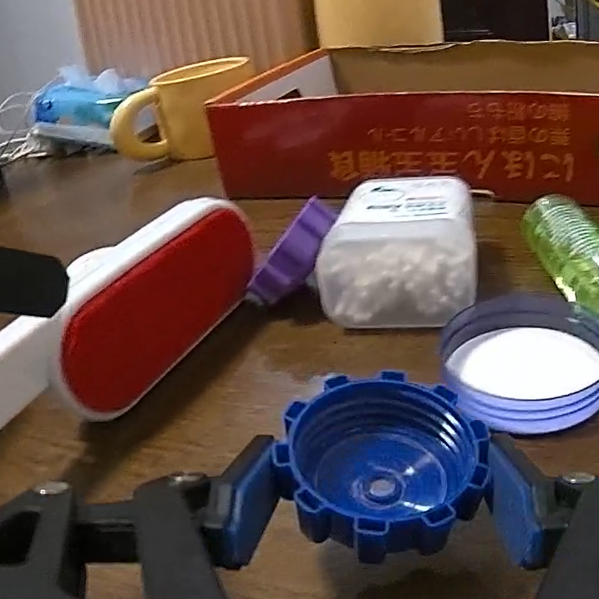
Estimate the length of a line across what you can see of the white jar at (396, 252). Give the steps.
Physical size ≈ 6.4 cm
Edge pixels: (319, 254), (476, 251)
Apparent size = √((476 − 319)² + (254 − 251)²) = 157 px
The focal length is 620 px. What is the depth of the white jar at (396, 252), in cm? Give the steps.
Depth = focal length × physical size ÷ apparent size = 620 × 6.4 ÷ 157 = 25.3 cm
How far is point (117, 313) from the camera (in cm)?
22.3
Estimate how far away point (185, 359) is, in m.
0.27
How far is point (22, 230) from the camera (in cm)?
45.0
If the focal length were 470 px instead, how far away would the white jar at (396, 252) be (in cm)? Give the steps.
Depth = focal length × physical size ÷ apparent size = 470 × 6.4 ÷ 157 = 19.2 cm
